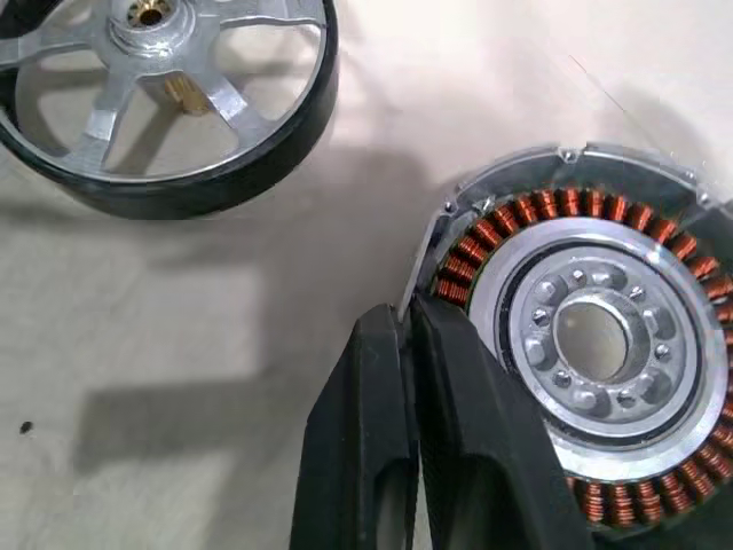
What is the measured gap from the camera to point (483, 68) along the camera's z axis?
150mm

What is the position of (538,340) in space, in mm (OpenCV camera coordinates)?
(39, 14, 99)

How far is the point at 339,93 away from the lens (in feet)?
0.452

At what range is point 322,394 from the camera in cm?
7.0

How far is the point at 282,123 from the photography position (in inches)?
4.35

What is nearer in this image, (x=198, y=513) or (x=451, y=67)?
(x=198, y=513)

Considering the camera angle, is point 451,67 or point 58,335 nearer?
point 58,335

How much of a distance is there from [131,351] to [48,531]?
39 millimetres

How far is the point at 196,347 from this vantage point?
11.0 centimetres

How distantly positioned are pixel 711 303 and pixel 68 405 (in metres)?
0.149

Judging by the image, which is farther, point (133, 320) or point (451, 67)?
point (451, 67)

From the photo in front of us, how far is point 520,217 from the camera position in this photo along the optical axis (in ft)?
0.352

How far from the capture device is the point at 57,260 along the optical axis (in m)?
0.112

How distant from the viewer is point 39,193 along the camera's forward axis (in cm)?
11.6

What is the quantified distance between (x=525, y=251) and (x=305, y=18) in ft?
0.272

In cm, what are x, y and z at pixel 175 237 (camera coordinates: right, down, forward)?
(-4.9, -1.0, 11.8)

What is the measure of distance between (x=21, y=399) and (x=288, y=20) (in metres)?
0.113

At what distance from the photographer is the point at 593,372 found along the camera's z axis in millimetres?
104

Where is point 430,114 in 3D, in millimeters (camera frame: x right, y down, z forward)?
(22, -51, 143)

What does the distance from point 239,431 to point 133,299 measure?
4.2cm
